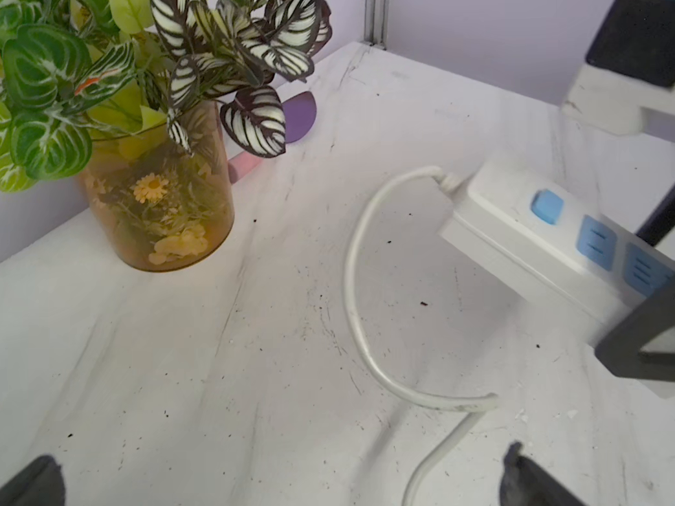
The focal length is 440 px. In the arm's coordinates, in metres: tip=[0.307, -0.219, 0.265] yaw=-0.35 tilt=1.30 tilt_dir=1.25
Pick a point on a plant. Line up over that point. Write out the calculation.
Plant: pixel (39, 66)
Where the gripper would land: below the image
Gap right in the image ≈ -0.137 m
Gap up in the image ≈ 0.204 m
Image right, in the arm's axes = (cos(yaw), sin(yaw)) = (cos(-0.35), sin(-0.35)) = (0.939, -0.343)
Image up, in the arm's axes = (-sin(yaw), cos(yaw)) = (0.343, 0.939)
Move = gap right · image right + gap up · image up = -0.137 · (0.939, -0.343) + 0.204 · (0.343, 0.939) = (-0.059, 0.239) m
Target = tip + move = (0.307, -0.219) + (-0.059, 0.239) = (0.248, 0.020) m
Distance to move = √((-0.059)² + 0.239²) = 0.246 m
Lined up before moving (within 0.02 m)? 0.246 ≥ 0.02, so no
